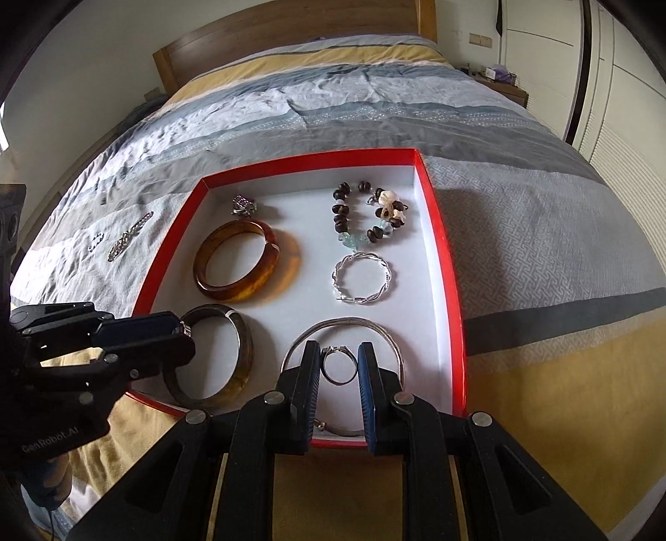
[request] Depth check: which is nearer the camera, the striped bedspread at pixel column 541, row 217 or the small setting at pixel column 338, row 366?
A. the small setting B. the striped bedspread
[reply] A
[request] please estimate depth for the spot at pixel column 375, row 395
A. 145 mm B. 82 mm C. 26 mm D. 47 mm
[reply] B
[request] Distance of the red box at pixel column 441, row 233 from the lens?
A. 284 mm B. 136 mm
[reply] B
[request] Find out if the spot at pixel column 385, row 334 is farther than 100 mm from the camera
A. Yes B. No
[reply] A
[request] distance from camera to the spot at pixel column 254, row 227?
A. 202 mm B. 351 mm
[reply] A
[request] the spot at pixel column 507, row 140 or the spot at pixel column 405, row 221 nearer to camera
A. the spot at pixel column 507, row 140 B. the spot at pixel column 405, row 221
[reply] B
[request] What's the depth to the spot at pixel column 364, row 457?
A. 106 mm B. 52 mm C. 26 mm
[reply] A
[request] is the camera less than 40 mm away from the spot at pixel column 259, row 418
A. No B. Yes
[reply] A
